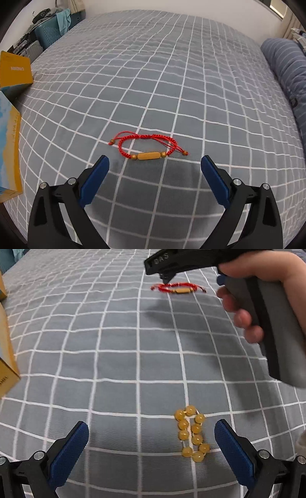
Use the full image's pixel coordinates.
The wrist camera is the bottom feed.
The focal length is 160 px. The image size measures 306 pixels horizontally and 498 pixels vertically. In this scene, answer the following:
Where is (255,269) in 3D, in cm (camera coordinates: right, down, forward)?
(7.6, -7.8, 7.8)

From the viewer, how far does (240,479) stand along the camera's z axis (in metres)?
0.062

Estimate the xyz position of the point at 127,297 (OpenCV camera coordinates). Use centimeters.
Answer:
(-4.3, -12.9, 24.0)

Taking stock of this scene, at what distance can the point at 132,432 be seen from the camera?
0.457 feet

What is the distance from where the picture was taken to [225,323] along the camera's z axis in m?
0.223

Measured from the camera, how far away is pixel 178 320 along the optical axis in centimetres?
21.2

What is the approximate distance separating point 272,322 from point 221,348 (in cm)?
10.5

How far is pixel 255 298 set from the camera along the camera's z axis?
99 mm

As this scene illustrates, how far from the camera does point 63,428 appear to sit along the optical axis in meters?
0.133

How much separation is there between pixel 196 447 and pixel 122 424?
0.242 ft

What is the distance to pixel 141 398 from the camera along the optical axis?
15.7cm

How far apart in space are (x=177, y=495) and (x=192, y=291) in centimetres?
31.3

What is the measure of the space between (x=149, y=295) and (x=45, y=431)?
25.3cm

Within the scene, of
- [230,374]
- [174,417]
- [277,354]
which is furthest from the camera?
[230,374]

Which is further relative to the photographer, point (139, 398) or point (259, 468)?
point (139, 398)

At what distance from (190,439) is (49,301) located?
0.335 m

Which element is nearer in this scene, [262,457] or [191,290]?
[262,457]

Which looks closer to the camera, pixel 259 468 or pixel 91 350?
pixel 259 468

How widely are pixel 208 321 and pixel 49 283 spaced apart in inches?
15.69

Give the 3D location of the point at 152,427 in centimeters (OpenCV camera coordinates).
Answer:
(0.0, 5.1, 14.3)

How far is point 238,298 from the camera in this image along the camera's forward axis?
11.9 centimetres

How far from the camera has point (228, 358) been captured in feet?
0.615

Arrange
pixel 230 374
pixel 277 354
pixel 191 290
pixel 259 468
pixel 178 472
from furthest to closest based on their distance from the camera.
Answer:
pixel 191 290, pixel 230 374, pixel 178 472, pixel 277 354, pixel 259 468
